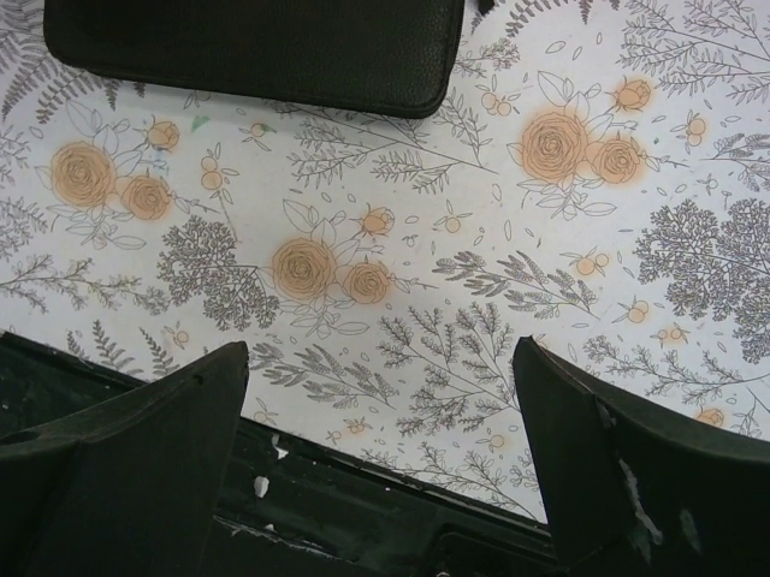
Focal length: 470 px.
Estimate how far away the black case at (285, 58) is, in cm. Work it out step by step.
True size: about 21.5 cm
Opposite edges: (58, 58), (454, 58)
Size in pixels = 454 - 58 = 396 px
Distance = focal length * true size / size in pixels = 470 * 21.5 / 396 = 25.5 cm
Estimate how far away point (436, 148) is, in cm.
28.7
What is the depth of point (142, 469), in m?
0.085
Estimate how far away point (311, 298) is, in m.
0.302
